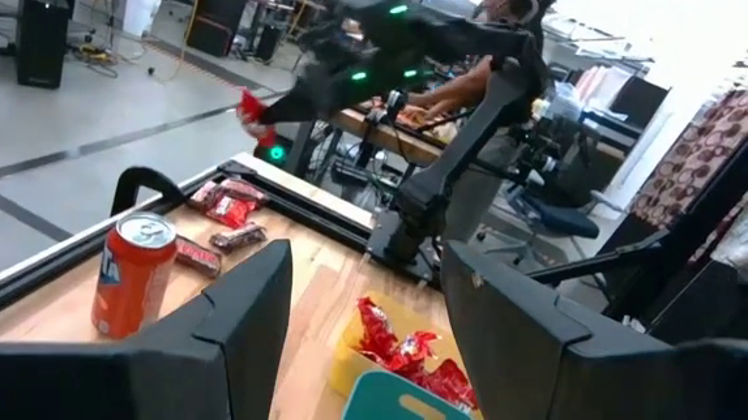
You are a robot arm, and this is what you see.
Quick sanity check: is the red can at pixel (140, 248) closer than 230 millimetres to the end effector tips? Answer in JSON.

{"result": false}

